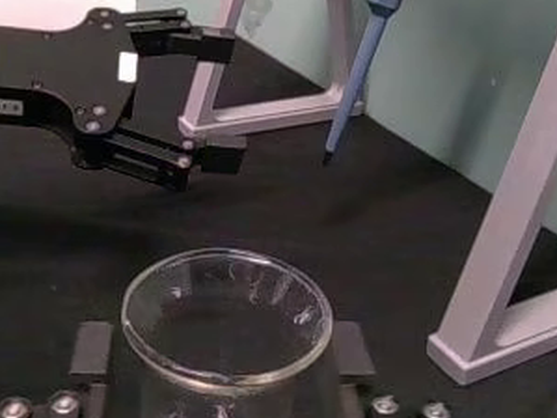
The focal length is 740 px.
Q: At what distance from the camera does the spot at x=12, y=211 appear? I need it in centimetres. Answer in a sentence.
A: In camera coordinates, the spot at x=12, y=211 has a depth of 44.4 cm.
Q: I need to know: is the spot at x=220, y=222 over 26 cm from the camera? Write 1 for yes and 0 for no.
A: 1
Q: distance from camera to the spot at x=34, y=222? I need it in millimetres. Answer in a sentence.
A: The range from the camera to the spot at x=34, y=222 is 436 mm.
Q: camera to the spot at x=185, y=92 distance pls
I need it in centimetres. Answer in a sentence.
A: From the lens, the spot at x=185, y=92 is about 65.2 cm away.
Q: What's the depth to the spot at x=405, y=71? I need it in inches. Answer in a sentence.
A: The camera sees the spot at x=405, y=71 at a depth of 23.4 in.
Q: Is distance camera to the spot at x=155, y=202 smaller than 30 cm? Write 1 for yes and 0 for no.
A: 0
